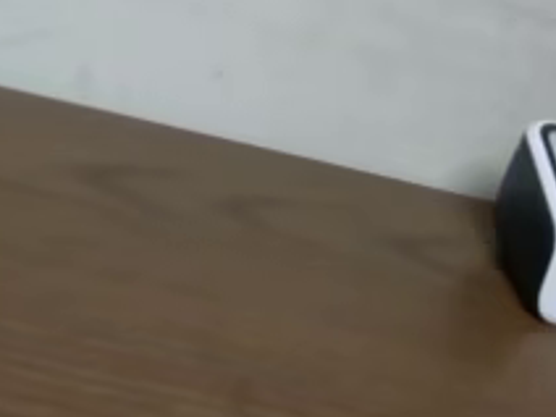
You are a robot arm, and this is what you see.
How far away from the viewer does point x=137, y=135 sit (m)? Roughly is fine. about 0.57 metres
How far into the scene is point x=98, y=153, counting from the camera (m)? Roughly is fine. about 0.54 metres
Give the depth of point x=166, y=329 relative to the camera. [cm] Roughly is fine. about 40 centimetres
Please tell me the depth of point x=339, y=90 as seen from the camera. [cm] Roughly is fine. about 58 centimetres
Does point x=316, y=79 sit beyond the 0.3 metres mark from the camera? yes
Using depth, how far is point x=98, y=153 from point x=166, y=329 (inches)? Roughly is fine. about 7 inches
